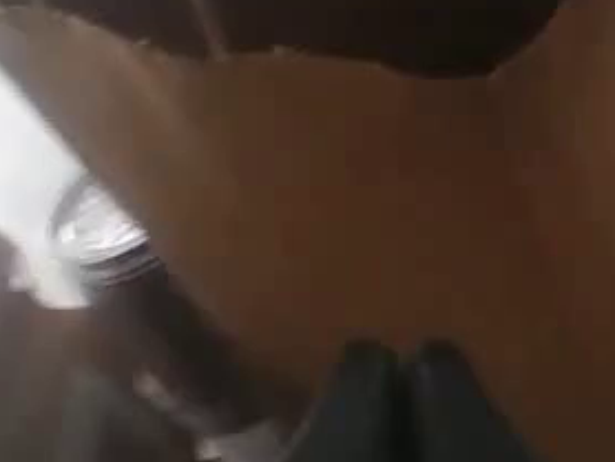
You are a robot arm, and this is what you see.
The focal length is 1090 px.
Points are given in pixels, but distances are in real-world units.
### How far is the point at (x=40, y=416) away from the point at (x=582, y=352)?
0.242 meters

### how far past the point at (x=350, y=297) is the point at (x=27, y=182), depth-wise
0.472 meters

### Which of the point at (x=47, y=312) or the point at (x=348, y=405) is the shorter distance from the camera?
the point at (x=348, y=405)

### What's the camera's distance to the point at (x=118, y=392)?
0.482 meters

### Next, the distance between the point at (x=27, y=182) and the point at (x=350, y=297).
0.509 meters

